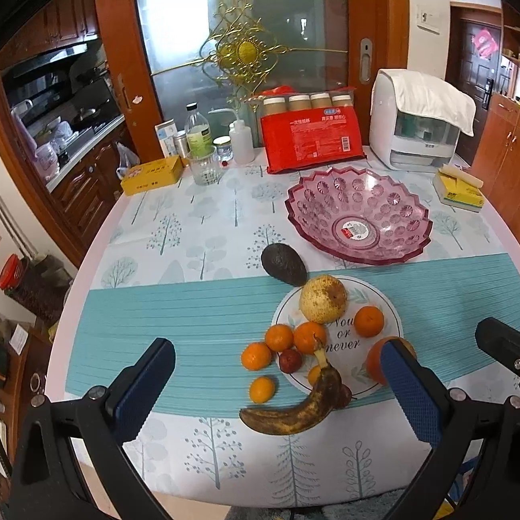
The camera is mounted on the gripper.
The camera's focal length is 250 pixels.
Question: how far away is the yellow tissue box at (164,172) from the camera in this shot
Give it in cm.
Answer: Around 60.8 centimetres.

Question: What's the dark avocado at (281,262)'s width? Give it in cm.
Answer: Around 5.3 centimetres.

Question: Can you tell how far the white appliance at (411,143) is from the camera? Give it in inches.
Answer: Around 20.5 inches.

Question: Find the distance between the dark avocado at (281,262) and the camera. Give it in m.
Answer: Around 0.382 metres.

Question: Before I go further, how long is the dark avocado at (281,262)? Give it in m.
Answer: Around 0.080 metres.

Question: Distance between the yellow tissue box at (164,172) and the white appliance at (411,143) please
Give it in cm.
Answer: Around 68.7 centimetres.

